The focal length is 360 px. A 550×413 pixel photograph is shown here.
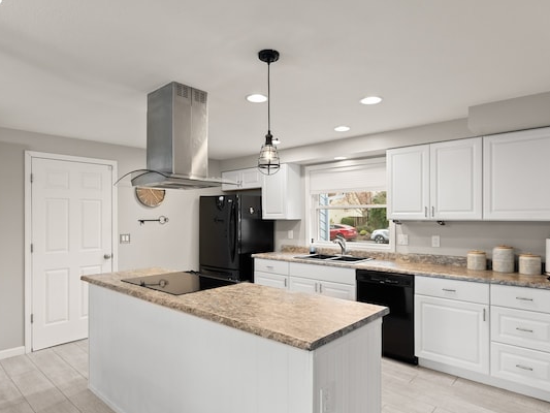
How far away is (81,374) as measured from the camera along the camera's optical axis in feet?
10.6

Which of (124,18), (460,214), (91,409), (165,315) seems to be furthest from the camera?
(460,214)

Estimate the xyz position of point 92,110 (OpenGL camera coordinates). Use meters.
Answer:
(-1.58, 0.83, -3.14)

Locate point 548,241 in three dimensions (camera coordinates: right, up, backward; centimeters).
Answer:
(221, -28, -281)

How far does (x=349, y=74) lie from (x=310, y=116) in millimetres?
949

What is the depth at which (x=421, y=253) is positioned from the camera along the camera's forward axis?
3781mm

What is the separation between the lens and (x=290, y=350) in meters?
1.45

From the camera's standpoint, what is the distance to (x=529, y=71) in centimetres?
226

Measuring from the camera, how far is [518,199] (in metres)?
2.91

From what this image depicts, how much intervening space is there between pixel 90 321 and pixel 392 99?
301 centimetres

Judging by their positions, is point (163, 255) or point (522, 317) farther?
point (163, 255)

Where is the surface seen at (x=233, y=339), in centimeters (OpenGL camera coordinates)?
(-20, -63, -169)

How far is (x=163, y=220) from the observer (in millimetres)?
4949

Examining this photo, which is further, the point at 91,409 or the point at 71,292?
the point at 71,292

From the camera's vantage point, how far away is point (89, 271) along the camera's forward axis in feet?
14.0

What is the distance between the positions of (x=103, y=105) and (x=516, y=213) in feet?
11.7

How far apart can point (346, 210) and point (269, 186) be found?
1.09 m

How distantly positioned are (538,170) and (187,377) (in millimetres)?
3013

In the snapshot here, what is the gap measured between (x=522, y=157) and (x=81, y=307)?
15.6 ft

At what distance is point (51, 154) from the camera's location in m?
3.98

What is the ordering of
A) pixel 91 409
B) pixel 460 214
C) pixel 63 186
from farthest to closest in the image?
1. pixel 63 186
2. pixel 460 214
3. pixel 91 409

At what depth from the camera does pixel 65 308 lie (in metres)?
4.07
